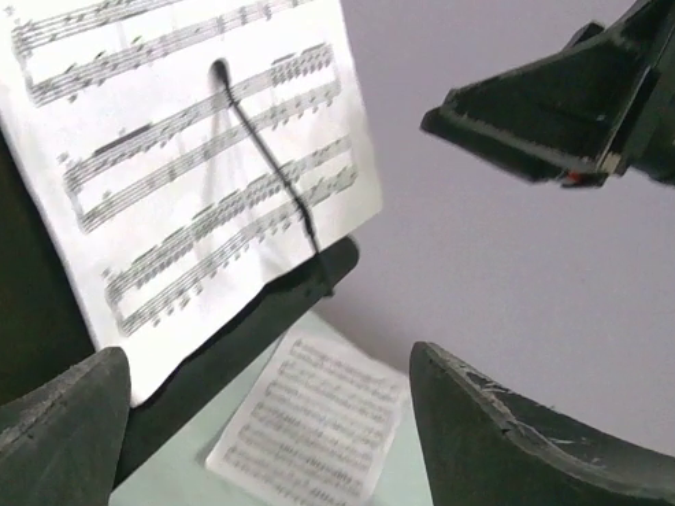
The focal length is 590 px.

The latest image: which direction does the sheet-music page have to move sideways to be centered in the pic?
Right.
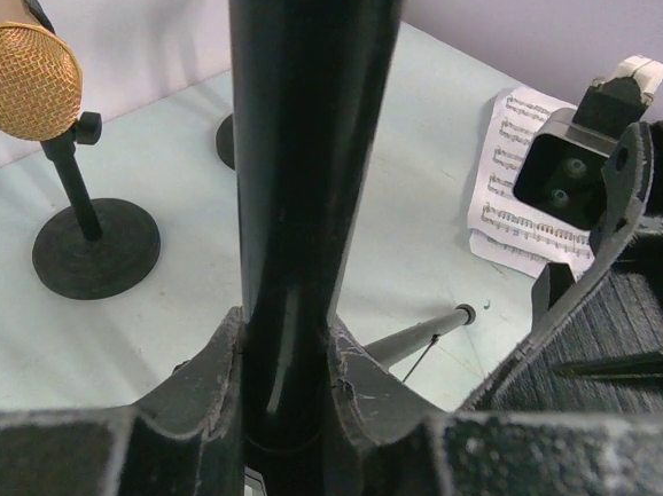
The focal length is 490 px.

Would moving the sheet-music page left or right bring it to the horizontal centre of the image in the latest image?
Left.
